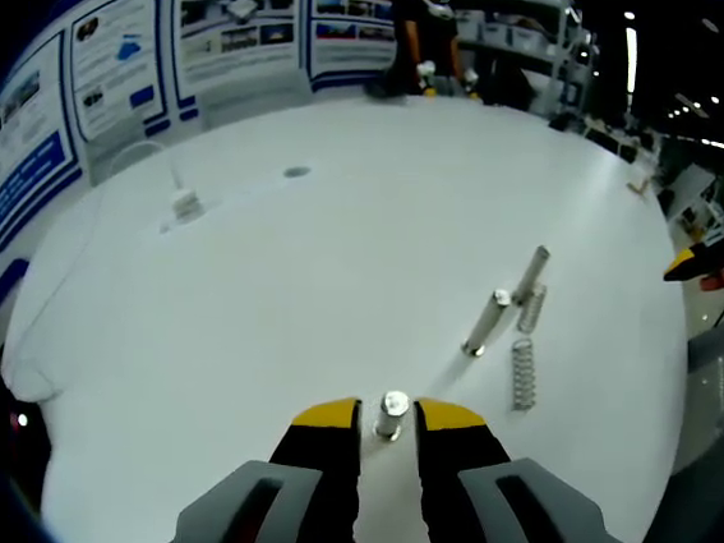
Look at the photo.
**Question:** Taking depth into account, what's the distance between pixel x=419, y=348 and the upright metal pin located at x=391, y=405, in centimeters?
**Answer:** about 8.7 cm

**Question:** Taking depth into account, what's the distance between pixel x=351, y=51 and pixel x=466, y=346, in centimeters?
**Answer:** about 247.0 cm

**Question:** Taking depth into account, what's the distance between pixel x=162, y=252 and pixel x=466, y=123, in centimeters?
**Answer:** about 82.4 cm

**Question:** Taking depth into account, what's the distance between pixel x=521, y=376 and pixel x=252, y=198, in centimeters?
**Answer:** about 35.6 cm

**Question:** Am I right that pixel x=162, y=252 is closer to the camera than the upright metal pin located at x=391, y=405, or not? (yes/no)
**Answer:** no

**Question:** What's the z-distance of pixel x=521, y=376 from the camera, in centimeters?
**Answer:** about 15.7 cm

